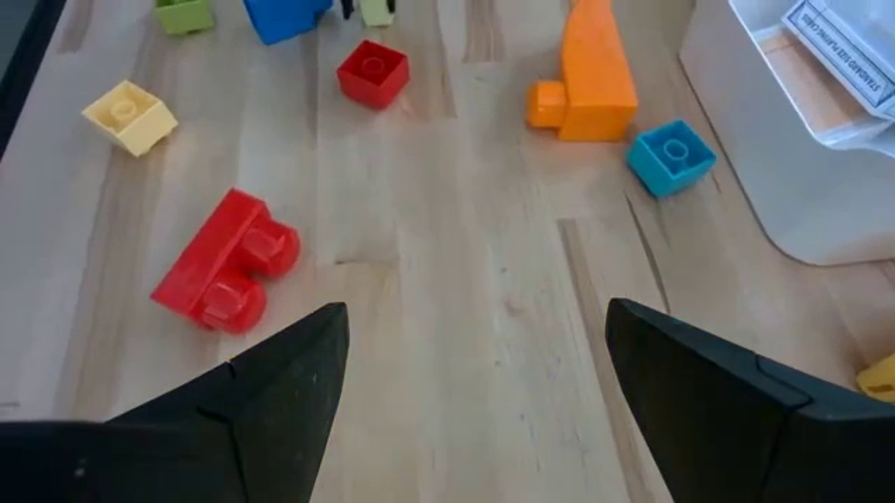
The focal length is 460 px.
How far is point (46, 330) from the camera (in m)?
0.221
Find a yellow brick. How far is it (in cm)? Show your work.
Pixel: (129, 113)
Edge pixels: (110, 139), (151, 95)
Size in pixels = sqrt((151 - 110)**2 + (139 - 95)**2) = 60 px
Actual size ~ 3.4 cm
Distance = focal length * actual size / size in pixels = 460 * 3.4 / 60 = 26.1 cm
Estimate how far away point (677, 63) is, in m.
0.309
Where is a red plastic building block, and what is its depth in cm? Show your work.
Pixel: (244, 245)
Edge pixels: (195, 320), (271, 218)
Size in pixels = sqrt((271 - 195)**2 + (320 - 218)**2) = 127 px
Actual size ~ 5.7 cm
Distance = focal length * actual size / size in pixels = 460 * 5.7 / 127 = 20.6 cm
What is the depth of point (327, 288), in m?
0.232
